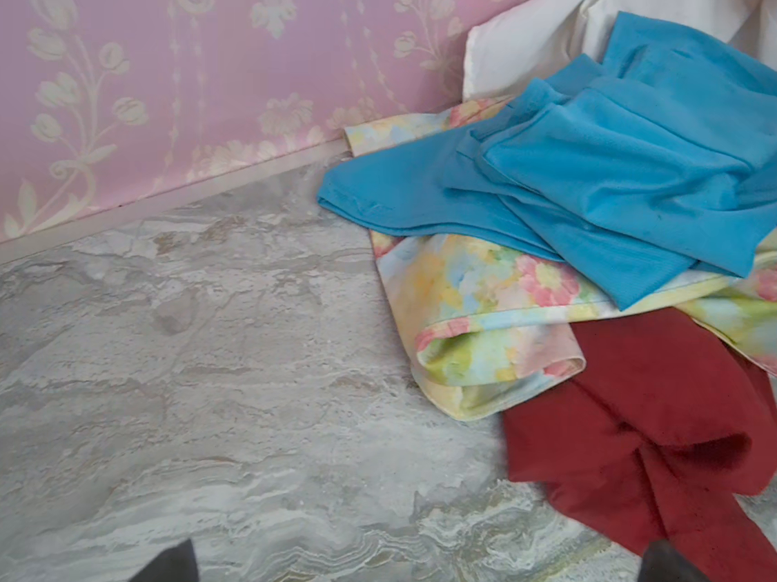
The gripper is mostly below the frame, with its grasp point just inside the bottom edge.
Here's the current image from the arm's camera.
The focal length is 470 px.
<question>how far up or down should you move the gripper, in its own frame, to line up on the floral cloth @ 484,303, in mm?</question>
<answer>Go 44 mm down.</answer>
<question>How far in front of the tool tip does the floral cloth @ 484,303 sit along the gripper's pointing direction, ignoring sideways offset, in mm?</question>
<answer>Around 201 mm forward.</answer>
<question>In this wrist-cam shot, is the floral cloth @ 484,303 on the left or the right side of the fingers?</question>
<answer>Right.</answer>
